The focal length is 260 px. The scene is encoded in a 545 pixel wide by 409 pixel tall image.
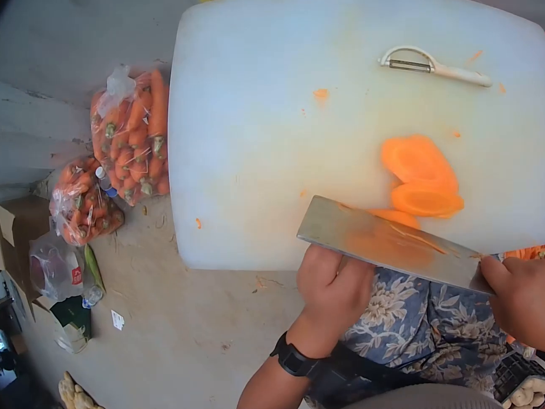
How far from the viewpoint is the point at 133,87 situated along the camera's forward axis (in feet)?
1.674

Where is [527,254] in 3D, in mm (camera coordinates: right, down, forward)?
(587, 127, 380)

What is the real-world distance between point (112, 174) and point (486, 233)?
0.844 meters

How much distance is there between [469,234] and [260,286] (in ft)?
2.157

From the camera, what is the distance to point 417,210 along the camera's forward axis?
0.806ft

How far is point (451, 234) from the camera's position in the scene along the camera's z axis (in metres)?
0.253

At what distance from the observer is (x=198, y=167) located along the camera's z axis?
307 mm

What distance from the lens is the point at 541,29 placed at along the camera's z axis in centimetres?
15.6

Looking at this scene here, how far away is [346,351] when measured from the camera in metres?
0.318

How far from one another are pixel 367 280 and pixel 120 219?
896 mm

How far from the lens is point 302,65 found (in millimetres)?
260

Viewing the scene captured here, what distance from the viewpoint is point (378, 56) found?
0.236 metres

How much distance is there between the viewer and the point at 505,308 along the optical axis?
137 millimetres

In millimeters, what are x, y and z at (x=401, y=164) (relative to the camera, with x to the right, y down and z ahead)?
(130, -42, 239)

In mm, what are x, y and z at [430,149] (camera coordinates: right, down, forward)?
(163, -60, 232)
